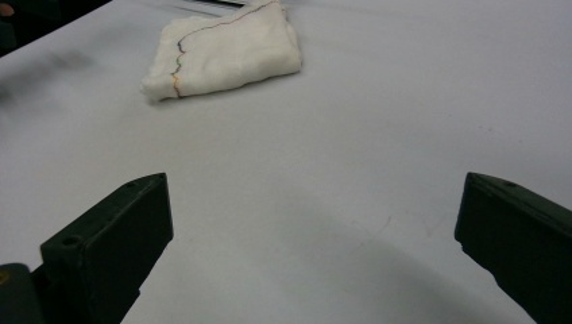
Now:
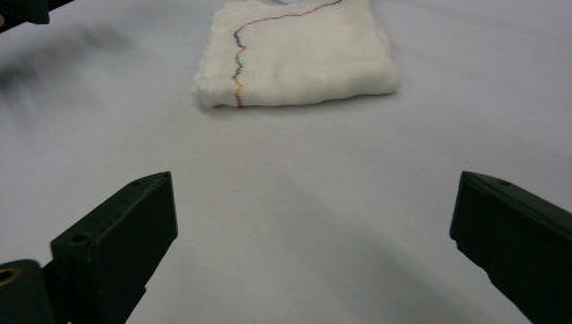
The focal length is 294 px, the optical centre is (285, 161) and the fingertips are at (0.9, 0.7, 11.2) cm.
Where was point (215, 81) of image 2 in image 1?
[157, 78]
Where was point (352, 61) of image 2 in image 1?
[262, 50]
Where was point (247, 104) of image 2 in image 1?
[185, 94]
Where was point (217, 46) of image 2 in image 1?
[163, 54]
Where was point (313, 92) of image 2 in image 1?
[232, 77]
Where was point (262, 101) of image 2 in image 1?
[195, 90]
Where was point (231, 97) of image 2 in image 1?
[171, 90]
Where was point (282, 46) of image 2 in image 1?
[212, 47]
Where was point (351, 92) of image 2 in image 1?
[262, 74]
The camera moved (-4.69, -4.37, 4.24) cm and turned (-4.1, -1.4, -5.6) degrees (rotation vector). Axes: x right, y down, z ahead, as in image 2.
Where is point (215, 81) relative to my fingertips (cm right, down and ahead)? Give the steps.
In image 1: (157, 78)
Lens distortion: small
Corrected for the turn = (157, 78) rotated by (4.1, 1.4, 5.6) degrees = (172, 44)
Disparity in x = 172 − 215 = -43 px
Pixels from centre = 172 − 285 = -113 px
Depth = (focal length × move right − pixels from centre × move ahead) / disparity = (294 × (-4.69) − (-113) × 4.24) / (-43) = (-1378.86 − (-479.12)) / (-43) = -899.74 / (-43) = 20.9 cm
Right of the camera = (x − centre x) × depth / focal length = (215 − 285) × 20.9 / 294 = -5.0 cm
Down from the camera = (y − centre y) × depth / focal length = (81 − 161) × 20.9 / 294 = -5.7 cm
Offset = (right, down, depth) − fingertips = (-5.0, -5.7, 20.9) − (0.9, 0.7, 11.2) = (-5.9, -6.4, 9.7) cm
If I closed now, would that point be between the fingertips? no
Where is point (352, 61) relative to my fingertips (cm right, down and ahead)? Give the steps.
In image 1: (262, 50)
Lens distortion: small
Corrected for the turn = (262, 50) rotated by (4.1, 1.4, 5.6) degrees = (281, 24)
Disparity in x = 281 − 352 = -71 px
Pixels from centre = 281 − 285 = -4 px
Depth = (focal length × move right − pixels from centre × move ahead) / disparity = (294 × (-4.69) − (-4) × 4.24) / (-71) = (-1378.86 − (-16.96)) / (-71) = -1361.9 / (-71) = 19.2 cm
Right of the camera = (x − centre x) × depth / focal length = (352 − 285) × 19.2 / 294 = 4.4 cm
Down from the camera = (y − centre y) × depth / focal length = (61 − 161) × 19.2 / 294 = -6.5 cm
Offset = (right, down, depth) − fingertips = (4.4, -6.5, 19.2) − (0.9, 0.7, 11.2) = (3.5, -7.2, 8.0) cm
If I closed now, would that point be between the fingertips? no
